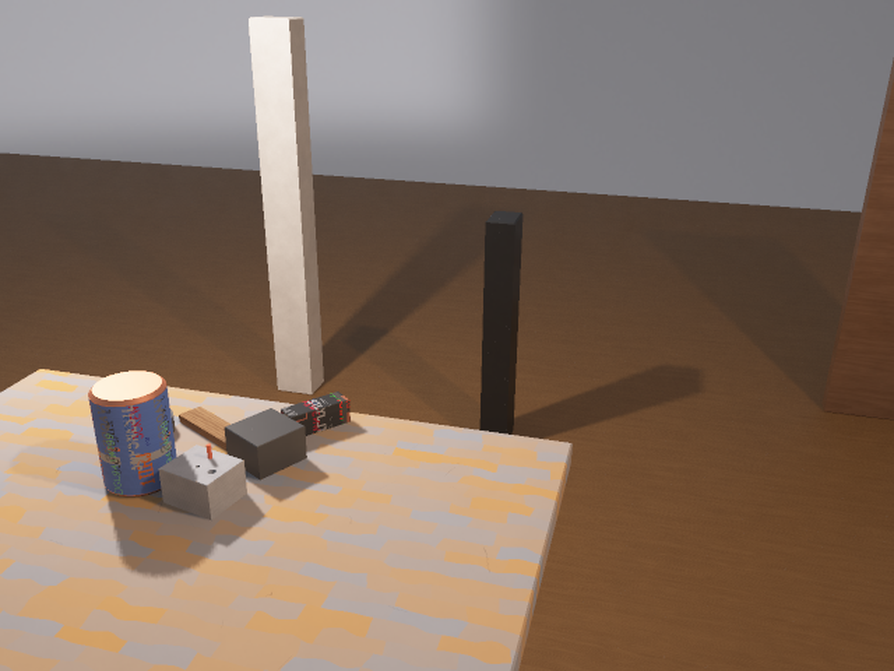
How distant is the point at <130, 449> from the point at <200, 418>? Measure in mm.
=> 159 mm
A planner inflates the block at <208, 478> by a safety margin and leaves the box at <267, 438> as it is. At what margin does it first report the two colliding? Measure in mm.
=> 25 mm
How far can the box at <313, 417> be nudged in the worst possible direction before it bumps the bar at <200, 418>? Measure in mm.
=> 40 mm
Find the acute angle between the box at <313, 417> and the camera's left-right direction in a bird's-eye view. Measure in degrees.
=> 36°
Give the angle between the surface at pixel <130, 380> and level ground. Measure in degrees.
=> 0°
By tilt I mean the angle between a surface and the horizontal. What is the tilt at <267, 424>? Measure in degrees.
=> 0°
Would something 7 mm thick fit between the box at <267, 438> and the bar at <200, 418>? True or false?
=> true
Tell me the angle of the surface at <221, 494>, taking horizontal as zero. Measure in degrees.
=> 90°
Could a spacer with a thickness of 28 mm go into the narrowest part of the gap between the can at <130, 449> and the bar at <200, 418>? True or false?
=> true
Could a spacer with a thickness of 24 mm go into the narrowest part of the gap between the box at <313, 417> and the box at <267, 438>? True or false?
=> false
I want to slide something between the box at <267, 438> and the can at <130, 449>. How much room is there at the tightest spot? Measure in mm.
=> 53 mm
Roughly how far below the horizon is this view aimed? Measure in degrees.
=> 23°
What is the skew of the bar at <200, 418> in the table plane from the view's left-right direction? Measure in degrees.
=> 42°
